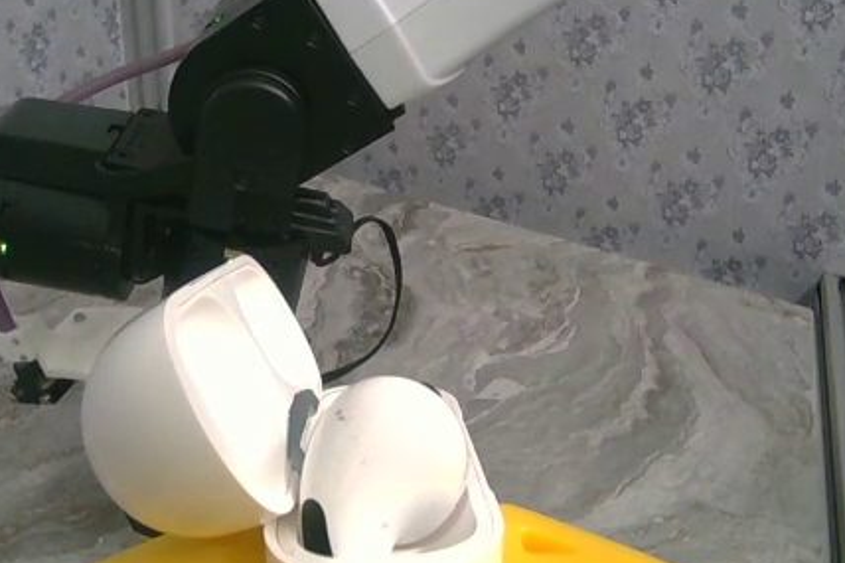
* **the lid seen at column 190, row 398 width across:** 2.5 cm
* **range the lid seen at column 190, row 398 to the earbud seen at column 387, row 451:** 1.8 cm
